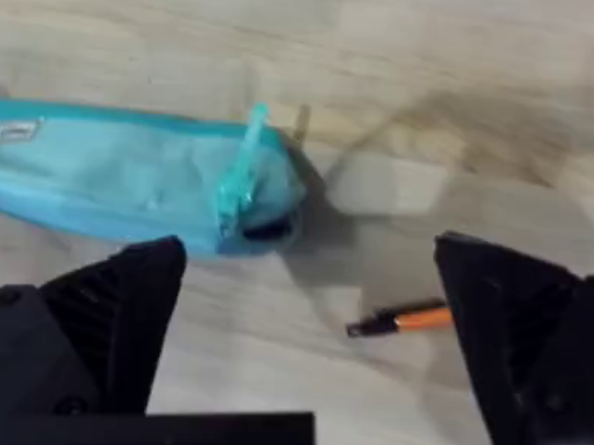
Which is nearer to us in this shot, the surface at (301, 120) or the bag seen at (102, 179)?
The bag seen at (102, 179).
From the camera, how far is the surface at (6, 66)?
39.5 centimetres.
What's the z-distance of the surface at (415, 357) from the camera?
36.2 centimetres.
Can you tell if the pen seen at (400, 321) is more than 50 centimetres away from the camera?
No.
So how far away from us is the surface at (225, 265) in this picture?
38.1 centimetres.
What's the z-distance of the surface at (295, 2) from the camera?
35.2 centimetres.
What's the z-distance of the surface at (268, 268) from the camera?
37.5 centimetres.
